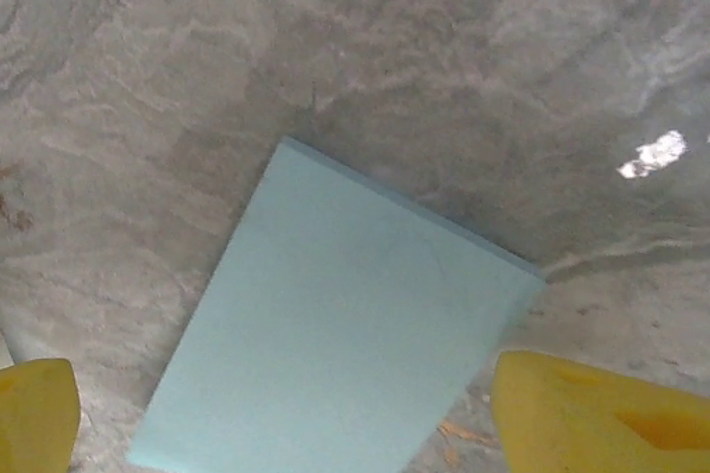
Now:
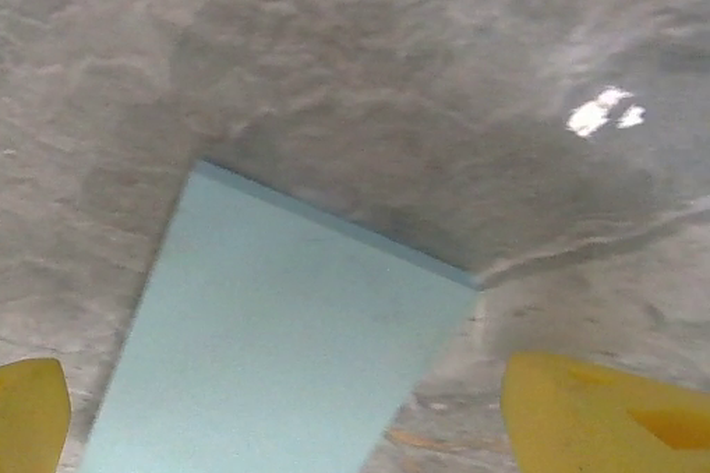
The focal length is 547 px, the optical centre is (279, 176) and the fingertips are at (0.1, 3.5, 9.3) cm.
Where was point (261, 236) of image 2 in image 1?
[337, 208]
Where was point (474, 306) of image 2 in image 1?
[537, 299]
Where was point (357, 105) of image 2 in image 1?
[445, 88]
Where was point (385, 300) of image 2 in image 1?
[450, 285]
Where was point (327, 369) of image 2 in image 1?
[385, 349]
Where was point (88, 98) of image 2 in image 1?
[187, 61]
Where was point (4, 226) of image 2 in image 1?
[91, 178]
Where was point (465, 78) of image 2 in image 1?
[553, 70]
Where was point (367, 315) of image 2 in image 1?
[431, 297]
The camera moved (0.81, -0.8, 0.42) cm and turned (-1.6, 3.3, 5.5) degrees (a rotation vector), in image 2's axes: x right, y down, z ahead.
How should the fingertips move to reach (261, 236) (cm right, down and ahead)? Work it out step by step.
Match in image 1: (337, 208)
Lens distortion: small
Corrected for the turn = (337, 208) rotated by (1.6, -3.3, -5.5) degrees = (307, 188)
Disparity in y = 188 - 236 = -48 px
Pixels from centre = 188 - 176 = 12 px
Depth = (focal length × move down - pixels from centre × move ahead) / disparity = (547 × (-0.8) - 12 × 0.42) / (-48) = (-437.6 - 5.04) / (-48) = -442.64 / (-48) = 9.2 cm
Right of the camera = (x - centre x) × depth / focal length = (261 - 279) × 9.2 / 547 = -0.3 cm
Down from the camera = (y - centre y) × depth / focal length = (236 - 176) × 9.2 / 547 = 1.0 cm
Offset = (right, down, depth) - fingertips = (-0.3, 1.0, 9.2) - (0.1, 3.5, 9.3) = (-0.4, -2.5, -0.1) cm
Is that point where the fingertips would close? no
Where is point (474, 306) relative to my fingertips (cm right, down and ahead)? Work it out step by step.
Match in image 1: (537, 299)
Lens distortion: small
Corrected for the turn = (537, 299) rotated by (1.6, -3.3, -5.5) degrees = (508, 257)
Disparity in y = 257 - 306 = -49 px
Pixels from centre = 257 - 176 = 81 px
Depth = (focal length × move down - pixels from centre × move ahead) / disparity = (547 × (-0.8) - 81 × 0.42) / (-49) = (-437.6 - 34.02) / (-49) = -471.62 / (-49) = 9.6 cm
Right of the camera = (x - centre x) × depth / focal length = (474 - 279) × 9.6 / 547 = 3.4 cm
Down from the camera = (y - centre y) × depth / focal length = (306 - 176) × 9.6 / 547 = 2.3 cm
Offset = (right, down, depth) - fingertips = (3.4, 2.3, 9.6) - (0.1, 3.5, 9.3) = (3.3, -1.2, 0.3) cm
Is that point where the fingertips would close? maybe
